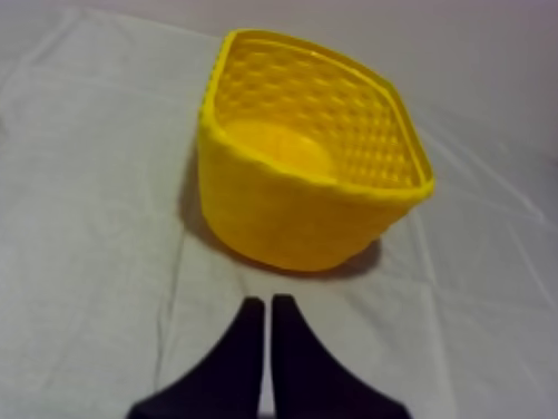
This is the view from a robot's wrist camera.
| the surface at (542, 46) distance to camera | 23 inches. |
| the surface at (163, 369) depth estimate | 10 inches. |
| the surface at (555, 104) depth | 26 inches. |
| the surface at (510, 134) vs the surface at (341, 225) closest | The surface at (341, 225). |
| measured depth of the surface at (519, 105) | 27 inches. |
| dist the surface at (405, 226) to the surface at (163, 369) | 11 inches. |
